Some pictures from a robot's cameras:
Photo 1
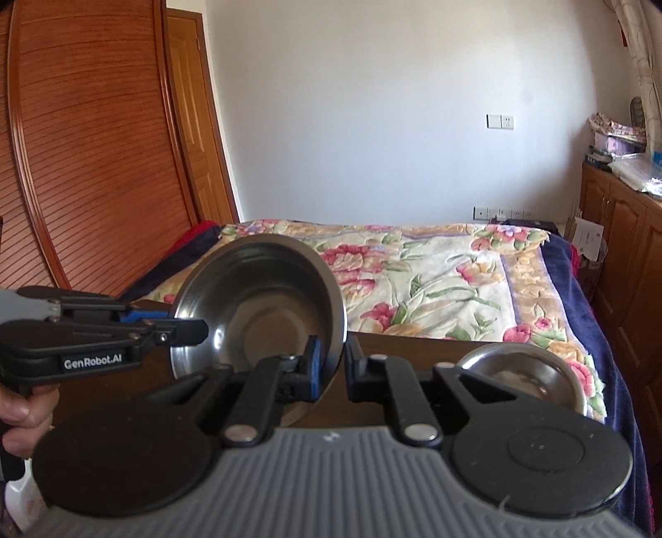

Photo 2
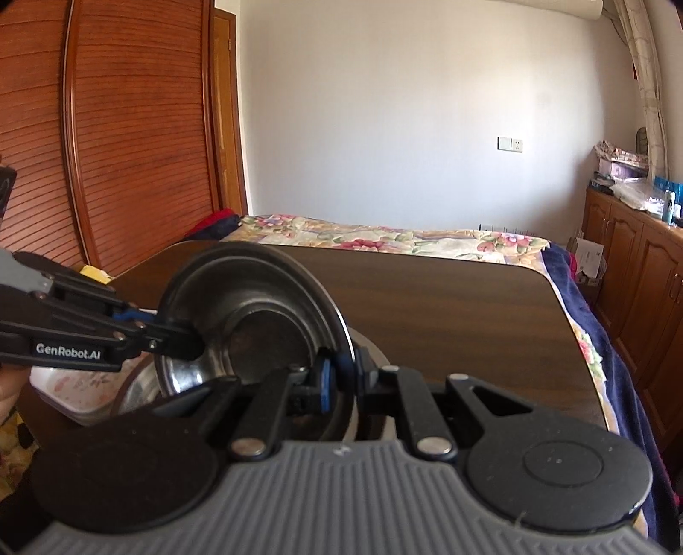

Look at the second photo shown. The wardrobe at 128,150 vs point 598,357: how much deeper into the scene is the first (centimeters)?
26.3
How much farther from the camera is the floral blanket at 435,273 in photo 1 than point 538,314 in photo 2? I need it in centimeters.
61.8
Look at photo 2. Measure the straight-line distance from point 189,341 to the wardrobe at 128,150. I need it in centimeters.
105.9
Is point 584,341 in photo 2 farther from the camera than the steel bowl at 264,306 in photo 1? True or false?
true
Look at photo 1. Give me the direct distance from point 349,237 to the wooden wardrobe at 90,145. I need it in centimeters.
104.7
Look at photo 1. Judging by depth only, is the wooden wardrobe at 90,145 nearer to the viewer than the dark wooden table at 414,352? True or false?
false
